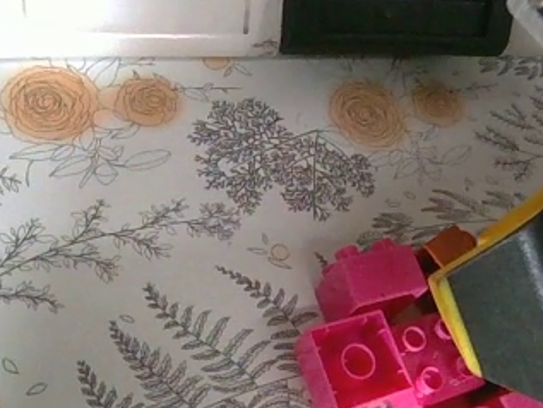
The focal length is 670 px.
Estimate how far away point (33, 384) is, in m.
0.228
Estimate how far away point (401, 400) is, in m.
0.248
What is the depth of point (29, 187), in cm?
26.3
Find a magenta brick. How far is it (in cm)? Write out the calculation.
Pixel: (352, 371)
Opposite edges: (306, 381), (394, 348)
Apparent span = √((394 - 306)² + (381 - 348)²) = 94 px
Actual span ≈ 3.5 cm
Distance from the camera = focal length · actual span / apparent span = 670 · 3.5 / 94 = 24.9 cm
